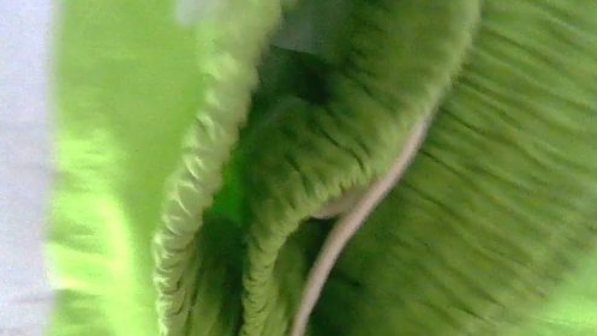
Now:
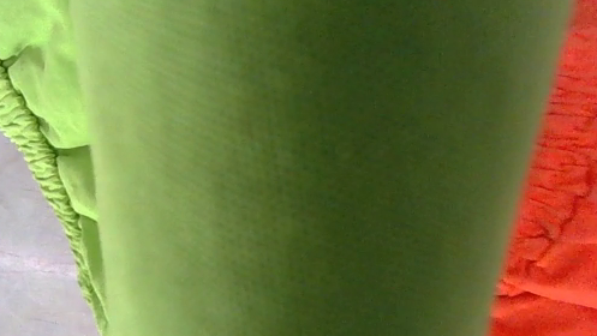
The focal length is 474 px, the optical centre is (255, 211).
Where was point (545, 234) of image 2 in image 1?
out of view
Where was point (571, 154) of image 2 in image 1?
out of view
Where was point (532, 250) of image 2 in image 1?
out of view
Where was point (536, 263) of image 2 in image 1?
out of view
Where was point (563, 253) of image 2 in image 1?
out of view
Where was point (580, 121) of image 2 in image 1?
out of view
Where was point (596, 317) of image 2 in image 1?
out of view
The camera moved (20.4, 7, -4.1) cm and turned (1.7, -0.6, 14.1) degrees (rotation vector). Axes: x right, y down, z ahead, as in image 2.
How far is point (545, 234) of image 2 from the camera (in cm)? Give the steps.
In image 1: out of view, so can't triangulate
Estimated depth ≈ 20.3 cm
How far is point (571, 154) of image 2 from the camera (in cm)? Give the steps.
In image 1: out of view, so can't triangulate
Estimated depth ≈ 18.5 cm
